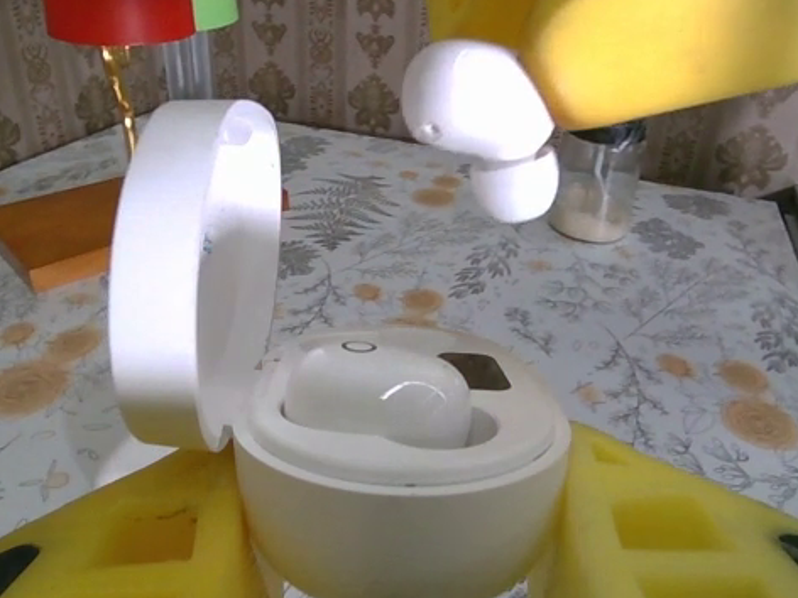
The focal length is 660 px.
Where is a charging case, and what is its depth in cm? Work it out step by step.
Position in the image: (382, 527)
Opposite edges: (116, 223), (496, 594)
Size in pixels = sqrt((496 - 116)^2 + (594 - 223)^2) = 531 px
Real size: about 5.1 cm
Depth = focal length * real size / size in pixels = 660 * 5.1 / 531 = 6.3 cm
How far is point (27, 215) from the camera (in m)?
0.51
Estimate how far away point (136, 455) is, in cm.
29.1
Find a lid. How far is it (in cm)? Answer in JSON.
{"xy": [195, 245], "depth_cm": 5.7}
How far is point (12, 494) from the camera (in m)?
0.29
